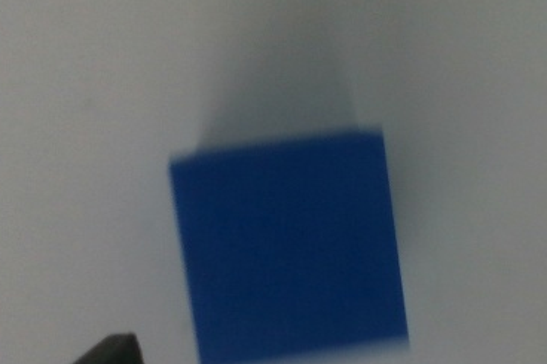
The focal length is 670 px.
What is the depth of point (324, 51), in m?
0.20
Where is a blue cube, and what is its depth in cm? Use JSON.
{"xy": [283, 202], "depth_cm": 16.5}
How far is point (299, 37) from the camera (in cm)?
19.4
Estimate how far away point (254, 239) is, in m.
0.16
